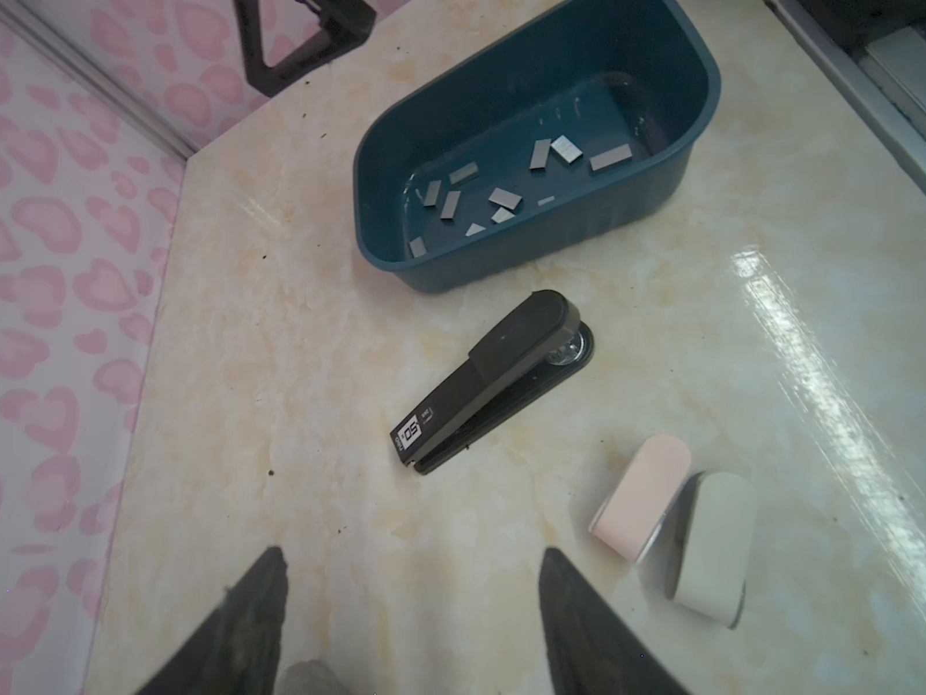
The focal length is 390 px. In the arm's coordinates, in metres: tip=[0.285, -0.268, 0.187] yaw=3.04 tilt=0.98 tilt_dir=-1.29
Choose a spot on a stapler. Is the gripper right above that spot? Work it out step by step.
Stapler: at (494, 380)
Spot straight below the gripper: (547, 544)
Error right in the image ≈ -0.009 m
Error up in the image ≈ 0.086 m
Image right, in the arm's axes = (cos(yaw), sin(yaw)) = (cos(3.04), sin(3.04)) = (-0.995, 0.101)
Image up, in the arm's axes = (-sin(yaw), cos(yaw)) = (-0.101, -0.995)
Move = error right · image right + error up · image up = -0.009 · (-0.995, 0.101) + 0.086 · (-0.101, -0.995) = (0.000, -0.086) m
Target = tip + move = (0.285, -0.268) + (0.000, -0.086) = (0.285, -0.354) m
Distance to move = √(0.000² + (-0.086)²) = 0.086 m
Lined up (within 0.02 m)? 0.086 ≥ 0.02, so no
